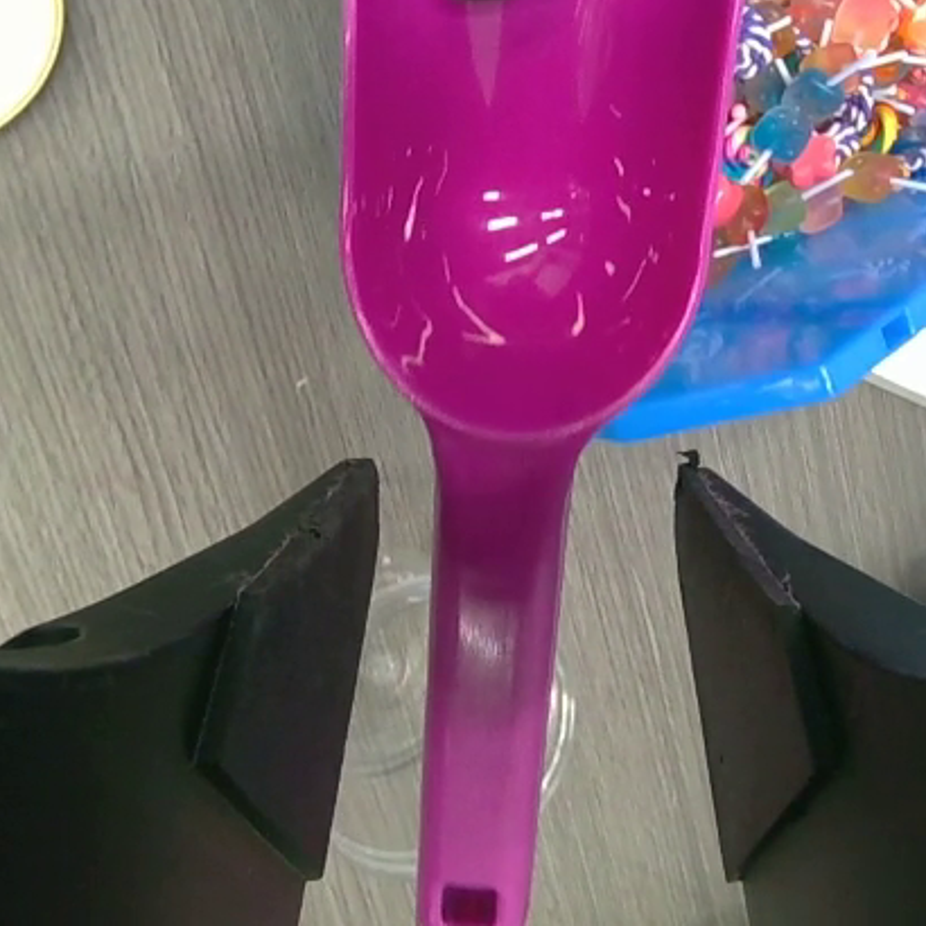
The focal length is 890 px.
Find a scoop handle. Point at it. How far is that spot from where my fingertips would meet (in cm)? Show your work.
Where the fingertips would meet: pixel (524, 490), depth ≈ 14.9 cm
Scoop handle: pixel (504, 491), depth ≈ 14.2 cm
Ahead = object depth - fingertip depth = 14.2 - 14.9 = -0.7 cm
Right of the fingertips ≈ -0.3 cm
Down from the fingertips ≈ -0.1 cm
Distance = √(ahead² + right² + down²) = √((-0.7)² + (-0.3)² + (-0.1)²) = 0.8 cm
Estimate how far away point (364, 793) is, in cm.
29.8
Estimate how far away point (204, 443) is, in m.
0.268
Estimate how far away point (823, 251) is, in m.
0.340
